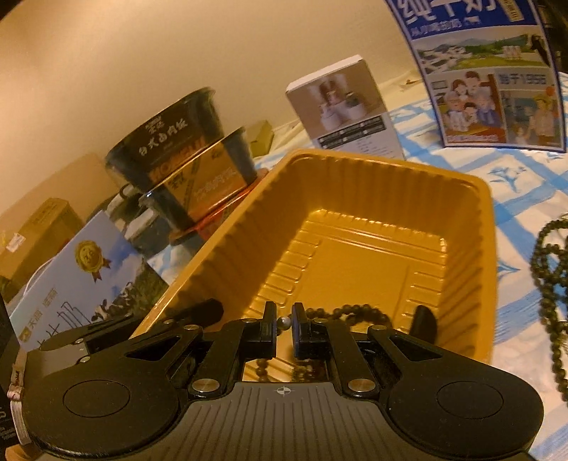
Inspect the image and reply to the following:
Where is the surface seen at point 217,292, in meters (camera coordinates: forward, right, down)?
(0.206, -0.053, 0.038)

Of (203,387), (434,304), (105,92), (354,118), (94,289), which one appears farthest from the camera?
(105,92)

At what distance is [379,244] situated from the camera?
9.85 inches

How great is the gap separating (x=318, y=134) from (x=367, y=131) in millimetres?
78

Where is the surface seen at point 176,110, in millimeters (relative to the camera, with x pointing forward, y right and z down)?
(322, -152, -193)

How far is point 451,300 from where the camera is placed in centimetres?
17.3

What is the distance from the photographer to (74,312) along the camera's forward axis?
25.6 cm

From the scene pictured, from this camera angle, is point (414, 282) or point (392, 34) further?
point (392, 34)

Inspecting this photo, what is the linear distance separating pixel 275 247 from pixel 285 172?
77 mm

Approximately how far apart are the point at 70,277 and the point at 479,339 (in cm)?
42.0

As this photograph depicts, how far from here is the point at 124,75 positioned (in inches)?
37.25

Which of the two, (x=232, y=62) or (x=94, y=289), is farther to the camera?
(x=232, y=62)

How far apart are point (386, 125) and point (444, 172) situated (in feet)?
0.609

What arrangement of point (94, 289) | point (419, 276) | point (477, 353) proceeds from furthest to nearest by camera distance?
point (94, 289) → point (419, 276) → point (477, 353)

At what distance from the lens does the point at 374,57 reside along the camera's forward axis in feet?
2.978

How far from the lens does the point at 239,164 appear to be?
0.393 m

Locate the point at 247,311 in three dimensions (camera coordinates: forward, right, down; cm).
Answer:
(23.3, -3.2, 5.9)

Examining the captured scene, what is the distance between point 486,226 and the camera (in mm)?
161

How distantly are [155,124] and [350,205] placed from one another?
28.5cm

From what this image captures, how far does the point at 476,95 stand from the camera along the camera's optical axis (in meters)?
0.260

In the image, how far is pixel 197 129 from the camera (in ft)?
1.148

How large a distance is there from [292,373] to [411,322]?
10.2cm

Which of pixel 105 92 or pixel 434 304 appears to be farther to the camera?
pixel 105 92
